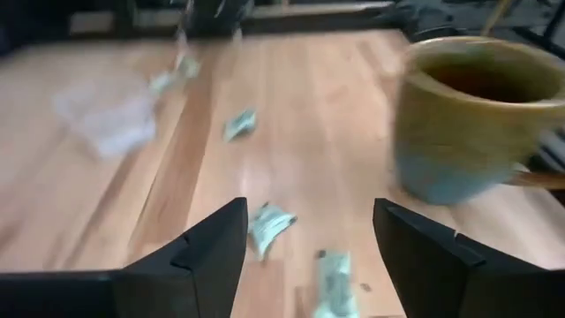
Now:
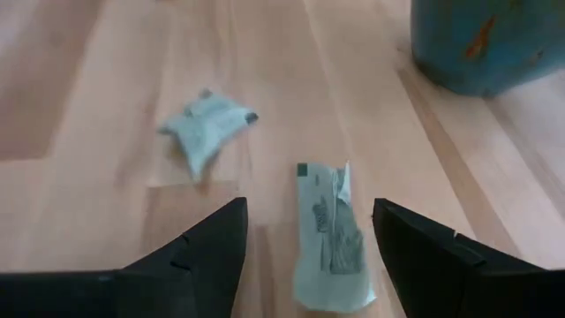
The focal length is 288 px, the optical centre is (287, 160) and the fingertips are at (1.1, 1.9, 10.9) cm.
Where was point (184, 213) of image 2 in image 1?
[254, 278]
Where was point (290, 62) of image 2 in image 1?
[316, 182]
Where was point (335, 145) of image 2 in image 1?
[342, 238]
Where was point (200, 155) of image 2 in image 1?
[264, 244]
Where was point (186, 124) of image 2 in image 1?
[256, 225]
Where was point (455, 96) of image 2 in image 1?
[427, 204]
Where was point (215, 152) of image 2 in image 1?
[272, 242]
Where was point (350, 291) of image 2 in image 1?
out of view
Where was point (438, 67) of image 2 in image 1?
[412, 187]
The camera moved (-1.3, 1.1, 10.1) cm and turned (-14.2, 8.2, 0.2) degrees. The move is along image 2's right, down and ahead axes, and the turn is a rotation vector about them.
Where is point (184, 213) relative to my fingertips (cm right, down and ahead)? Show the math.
Match in image 1: (254, 278)
Lens distortion: small
With the camera's turn undone = (254, 278) rotated by (14.2, -8.2, -0.2) degrees = (215, 203)
Parallax in x = 215 - 184 = 31 px
Pixels from centre = 215 - 287 = -72 px
Depth = (focal length · move right - pixels from centre · move ahead) / parallax = (288 · (-1.3) - (-72) · 10.1) / 31 = (-374.4 - (-727.2)) / 31 = 352.8 / 31 = 11.4 cm
Right of the camera = (x - centre x) · depth / focal length = (184 - 287) · 11.4 / 288 = -4.1 cm
Down from the camera = (y - centre y) · depth / focal length = (213 - 160) · 11.4 / 288 = 2.1 cm
From the fingertips = (right, down, depth) - fingertips = (-4.1, 2.1, 11.4) - (1.1, 1.9, 10.9) = (-5.2, 0.2, 0.5) cm
Between the fingers? no
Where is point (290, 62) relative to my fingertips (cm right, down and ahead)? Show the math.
Match in image 1: (316, 182)
Lens distortion: small
With the camera's turn undone = (316, 182) rotated by (14.2, -8.2, -0.2) degrees = (275, 110)
Parallax in y = 110 - 62 = 48 px
Pixels from centre = 110 - 160 = -50 px
Depth = (focal length · move down - pixels from centre · move ahead) / parallax = (288 · 1.1 - (-50) · 10.1) / 48 = (316.8 - (-505)) / 48 = 821.8 / 48 = 17.1 cm
Right of the camera = (x - centre x) · depth / focal length = (290 - 287) · 17.1 / 288 = 0.2 cm
Down from the camera = (y - centre y) · depth / focal length = (62 - 160) · 17.1 / 288 = -5.8 cm
From the fingertips = (right, down, depth) - fingertips = (0.2, -5.8, 17.1) - (1.1, 1.9, 10.9) = (-0.9, -7.7, 6.2) cm
Between the fingers? no
